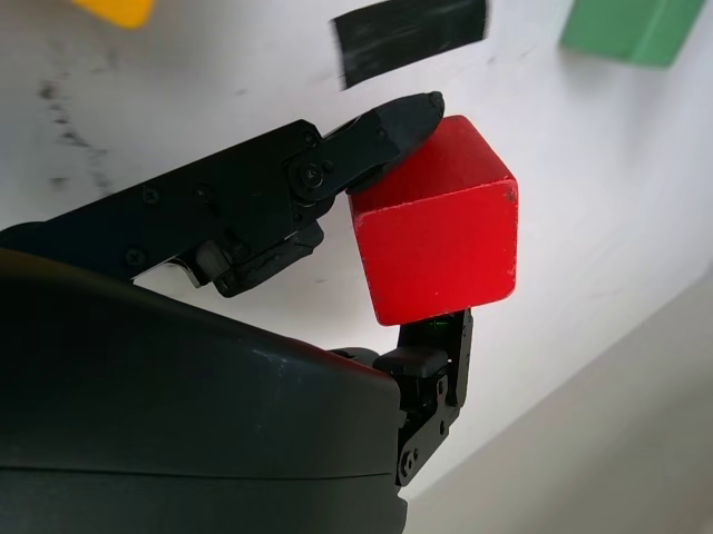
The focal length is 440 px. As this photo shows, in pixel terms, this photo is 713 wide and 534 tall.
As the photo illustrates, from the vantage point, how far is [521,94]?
264 millimetres

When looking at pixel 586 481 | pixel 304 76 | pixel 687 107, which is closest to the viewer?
pixel 304 76

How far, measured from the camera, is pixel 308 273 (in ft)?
0.806

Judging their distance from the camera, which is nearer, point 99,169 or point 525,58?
point 99,169

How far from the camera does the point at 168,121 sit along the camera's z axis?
0.530ft

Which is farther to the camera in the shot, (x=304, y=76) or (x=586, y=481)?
(x=586, y=481)

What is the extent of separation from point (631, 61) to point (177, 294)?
0.260 metres

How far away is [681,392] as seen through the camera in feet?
3.411

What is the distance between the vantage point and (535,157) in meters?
0.309

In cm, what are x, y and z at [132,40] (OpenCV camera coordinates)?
(-7.6, -7.5, 14.2)

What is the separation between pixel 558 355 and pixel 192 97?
0.595m

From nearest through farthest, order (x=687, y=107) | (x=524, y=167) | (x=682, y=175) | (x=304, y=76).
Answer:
1. (x=304, y=76)
2. (x=524, y=167)
3. (x=687, y=107)
4. (x=682, y=175)

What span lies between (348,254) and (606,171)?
0.270 m

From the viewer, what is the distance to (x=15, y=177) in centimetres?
14.5

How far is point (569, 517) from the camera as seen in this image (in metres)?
0.842

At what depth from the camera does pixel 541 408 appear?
2.539ft

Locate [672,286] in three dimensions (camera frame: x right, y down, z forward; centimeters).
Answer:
(55.0, 3.2, 77.7)

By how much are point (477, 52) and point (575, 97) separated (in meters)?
0.110

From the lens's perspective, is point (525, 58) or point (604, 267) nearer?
point (525, 58)

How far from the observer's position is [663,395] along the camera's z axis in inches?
40.83

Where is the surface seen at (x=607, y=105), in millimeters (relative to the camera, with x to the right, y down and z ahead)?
(181, -123, 325)

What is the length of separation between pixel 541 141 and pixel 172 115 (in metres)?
0.243
